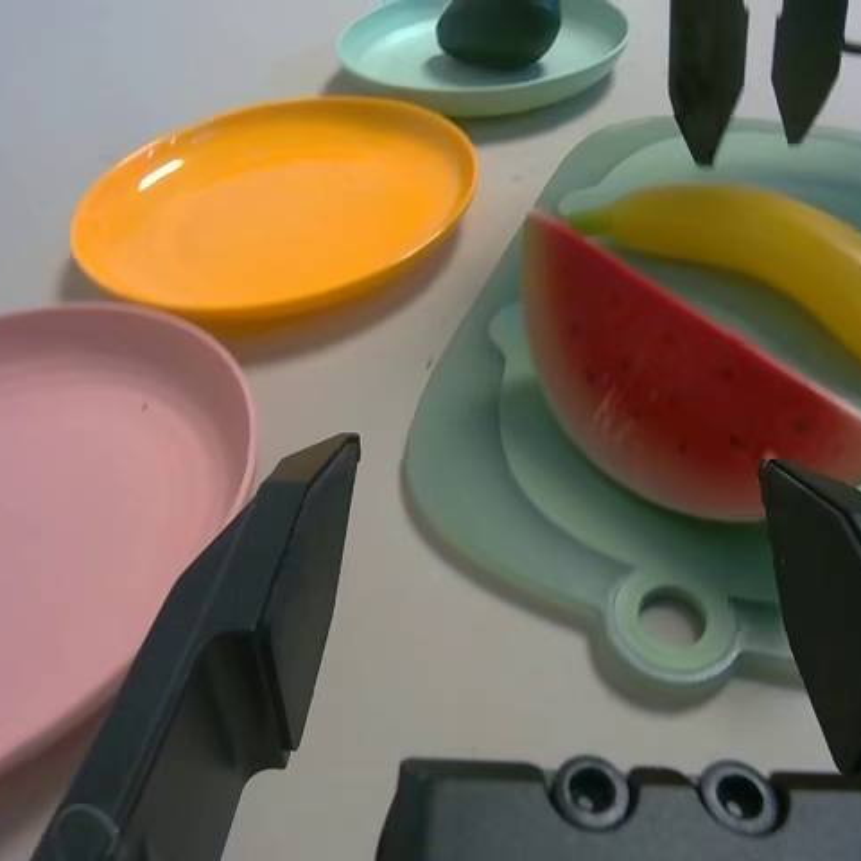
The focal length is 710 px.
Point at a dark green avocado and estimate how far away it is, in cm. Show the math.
Location: (497, 27)
Edges: (436, 35), (555, 35)
Size in the image = 555 - 436 = 119 px
True size ≈ 8.2 cm
Depth = focal length · true size / size in the image = 710 · 8.2 / 119 = 48.9 cm
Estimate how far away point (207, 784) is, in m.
0.077
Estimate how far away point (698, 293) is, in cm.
30.5
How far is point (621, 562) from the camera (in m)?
0.221
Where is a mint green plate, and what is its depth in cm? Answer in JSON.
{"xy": [555, 54], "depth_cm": 49.1}
